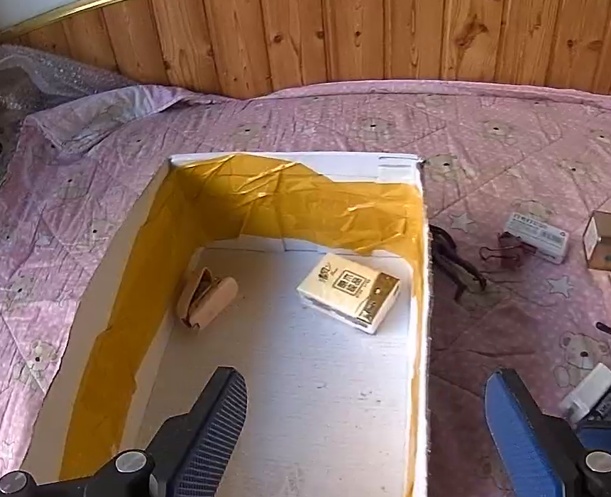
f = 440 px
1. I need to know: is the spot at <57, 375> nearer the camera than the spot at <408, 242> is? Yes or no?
yes
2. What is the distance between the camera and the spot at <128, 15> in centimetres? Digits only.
60.5
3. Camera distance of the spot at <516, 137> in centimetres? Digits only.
54.8
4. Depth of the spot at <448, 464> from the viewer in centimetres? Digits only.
27.6
